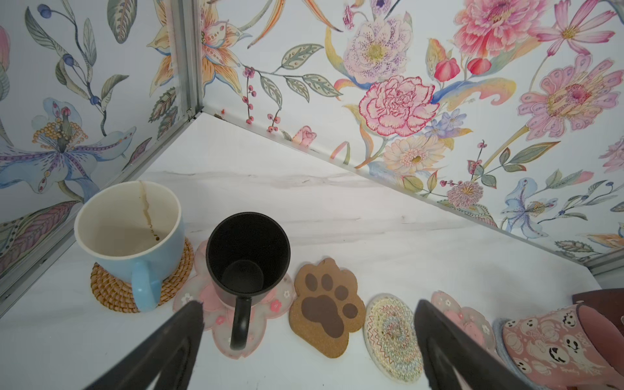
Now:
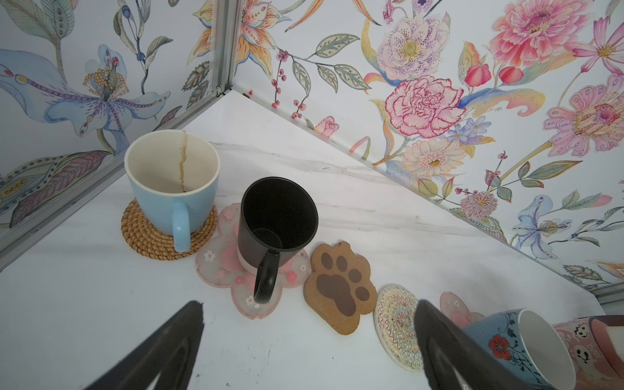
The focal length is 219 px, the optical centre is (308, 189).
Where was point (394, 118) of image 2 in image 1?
[369, 120]
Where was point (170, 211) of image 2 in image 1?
[129, 273]
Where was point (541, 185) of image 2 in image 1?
[523, 169]
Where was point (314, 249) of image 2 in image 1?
[297, 271]
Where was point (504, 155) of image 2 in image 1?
[483, 144]
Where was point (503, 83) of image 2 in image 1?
[473, 75]
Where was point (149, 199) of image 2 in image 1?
[106, 263]
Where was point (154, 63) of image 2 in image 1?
[111, 103]
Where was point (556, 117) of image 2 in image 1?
[529, 102]
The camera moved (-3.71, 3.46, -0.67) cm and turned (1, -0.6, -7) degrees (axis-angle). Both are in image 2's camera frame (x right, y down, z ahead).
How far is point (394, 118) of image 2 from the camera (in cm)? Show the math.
Match in image 1: (369, 120)
Lens distortion: small
Corrected for the turn = (369, 120) rotated by (-1, 0.6, 7) degrees = (379, 132)
Parallax in x = 379 - 394 = -15 px
Pixels from centre = 379 - 308 = 71 px
Depth = (focal length * move right - pixels from centre * move ahead) / parallax = (219 * (-3.71) - 71 * (-0.67)) / (-15) = (-812.49 - (-47.57)) / (-15) = -764.92 / (-15) = 51.0 cm
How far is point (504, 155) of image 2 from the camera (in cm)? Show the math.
Match in image 1: (483, 144)
Lens distortion: small
Corrected for the turn = (483, 144) rotated by (-1, 0.6, 7) degrees = (490, 169)
Parallax in x = 490 - 504 = -14 px
Pixels from centre = 490 - 308 = 182 px
Depth = (focal length * move right - pixels from centre * move ahead) / parallax = (219 * (-3.71) - 182 * (-0.67)) / (-14) = (-812.49 - (-121.94)) / (-14) = -690.55 / (-14) = 49.3 cm
